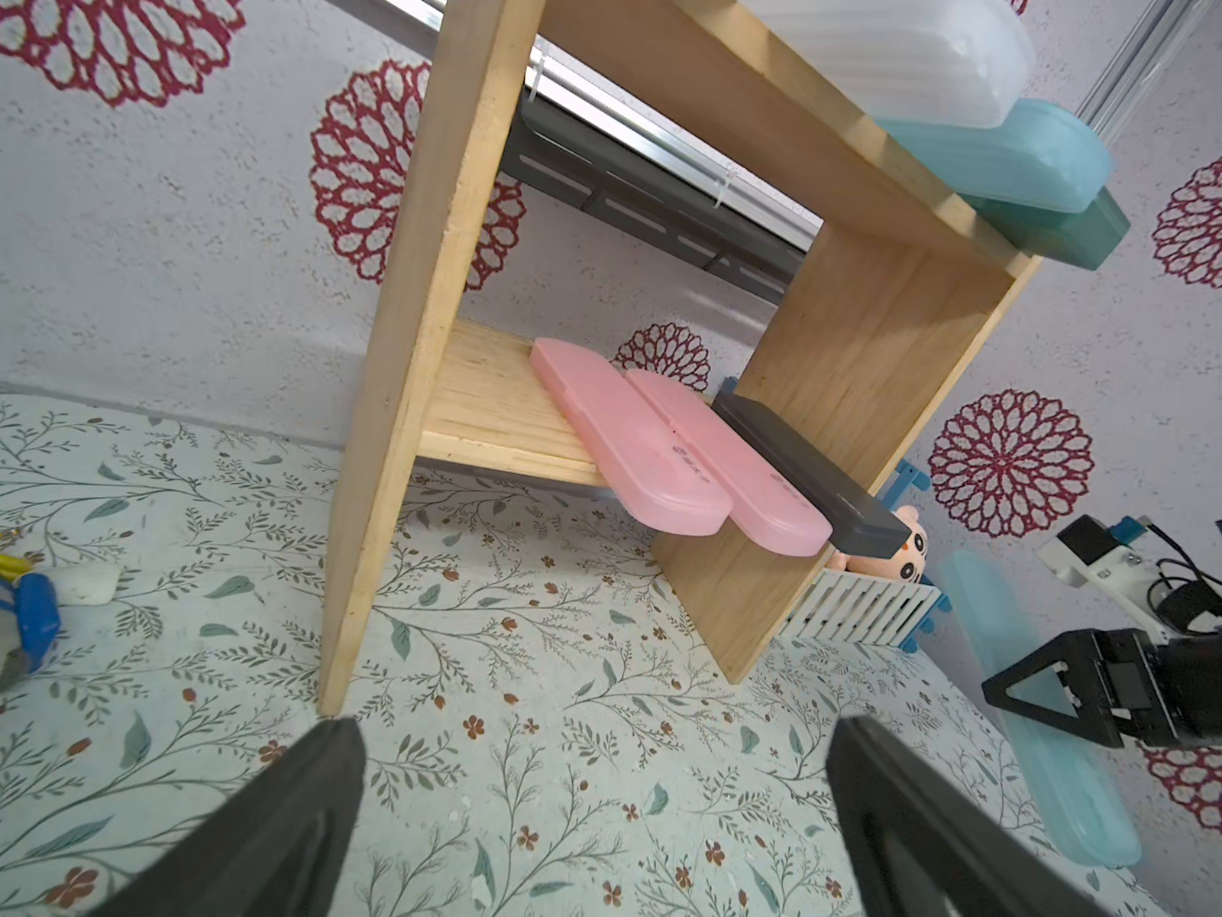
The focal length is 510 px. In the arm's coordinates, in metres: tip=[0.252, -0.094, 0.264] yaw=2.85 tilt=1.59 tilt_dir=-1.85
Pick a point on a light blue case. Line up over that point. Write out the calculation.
Light blue case: at (1039, 160)
Going straight down, the gripper lands: below the picture
Offset right in the picture ≈ 0.129 m
Offset up in the picture ≈ 0.187 m
Picture right, in the arm's axes = (cos(yaw), sin(yaw)) = (cos(2.85), sin(2.85)) = (-0.958, 0.287)
Picture up, in the arm's axes = (-sin(yaw), cos(yaw)) = (-0.287, -0.958)
Move = offset right × picture right + offset up × picture up = 0.129 × (-0.958, 0.287) + 0.187 × (-0.287, -0.958) = (-0.177, -0.142) m
New position = tip + move = (0.252, -0.094) + (-0.177, -0.142) = (0.075, -0.236) m
Distance to move = √((-0.177)² + (-0.142)²) = 0.227 m
Lined up before moving (within 0.02 m)? 0.227 ≥ 0.02, so no
